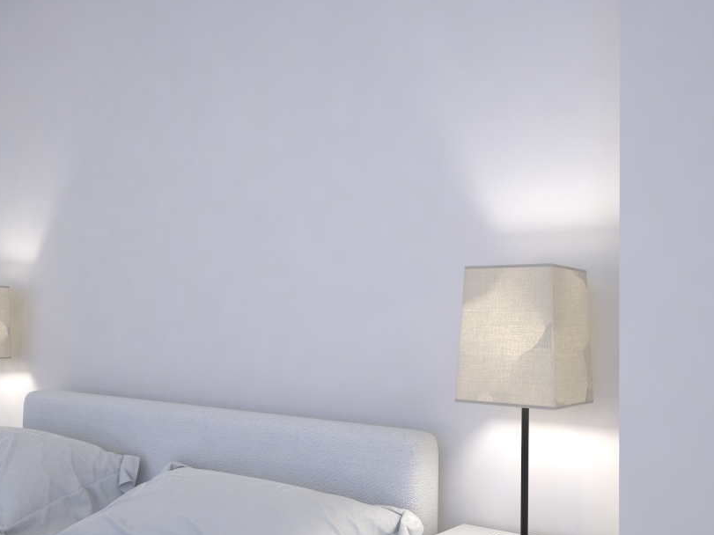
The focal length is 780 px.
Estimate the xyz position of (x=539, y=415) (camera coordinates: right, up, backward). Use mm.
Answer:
(408, -332, -1740)

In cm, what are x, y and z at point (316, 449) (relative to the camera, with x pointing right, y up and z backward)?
(-10, -44, -189)

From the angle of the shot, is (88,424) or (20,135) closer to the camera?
(88,424)

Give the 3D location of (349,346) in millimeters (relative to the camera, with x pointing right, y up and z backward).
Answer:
(-19, -209, -2065)

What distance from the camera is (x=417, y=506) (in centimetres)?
173

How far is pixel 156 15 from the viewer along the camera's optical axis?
2.64 meters

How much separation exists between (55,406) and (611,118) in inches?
75.7

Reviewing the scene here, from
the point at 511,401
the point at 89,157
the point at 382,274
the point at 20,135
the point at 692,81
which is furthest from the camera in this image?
the point at 20,135

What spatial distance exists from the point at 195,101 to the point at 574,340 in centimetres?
151

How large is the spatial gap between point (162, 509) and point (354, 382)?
1.92 ft

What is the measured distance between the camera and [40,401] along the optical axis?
2593 mm

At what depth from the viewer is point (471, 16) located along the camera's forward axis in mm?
1922

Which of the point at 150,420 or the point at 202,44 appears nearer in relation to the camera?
the point at 150,420

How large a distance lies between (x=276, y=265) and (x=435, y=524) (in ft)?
2.81

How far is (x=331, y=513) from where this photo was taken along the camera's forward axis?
1.63 meters

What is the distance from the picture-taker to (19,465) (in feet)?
6.95

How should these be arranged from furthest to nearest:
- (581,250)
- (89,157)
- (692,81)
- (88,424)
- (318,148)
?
(89,157), (88,424), (318,148), (581,250), (692,81)

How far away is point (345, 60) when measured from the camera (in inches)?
84.5

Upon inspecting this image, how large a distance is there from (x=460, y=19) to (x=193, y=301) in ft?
3.82

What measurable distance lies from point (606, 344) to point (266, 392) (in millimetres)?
991

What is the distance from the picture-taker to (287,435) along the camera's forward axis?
195cm

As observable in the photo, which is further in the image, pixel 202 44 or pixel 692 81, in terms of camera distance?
pixel 202 44

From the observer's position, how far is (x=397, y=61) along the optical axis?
2.04m
